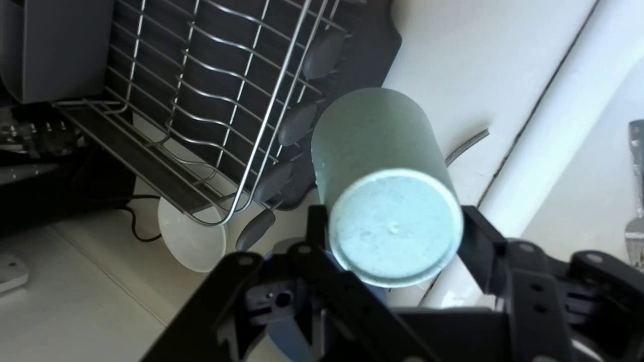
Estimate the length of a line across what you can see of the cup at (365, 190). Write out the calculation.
True size ≈ 5.5 cm
Edges: (321, 200), (448, 174)
Size in the image = √((448 - 321)² + (200 - 174)²) = 130 px
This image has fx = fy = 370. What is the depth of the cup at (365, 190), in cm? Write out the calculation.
Distance = focal length · true size / size in the image = 370 · 5.5 / 130 = 15.7 cm
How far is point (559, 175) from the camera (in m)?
0.318
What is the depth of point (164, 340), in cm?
8.4
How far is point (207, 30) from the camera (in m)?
0.430
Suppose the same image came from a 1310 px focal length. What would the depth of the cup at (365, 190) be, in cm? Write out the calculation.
Distance = focal length · true size / size in the image = 1310 · 5.5 / 130 = 55.4 cm
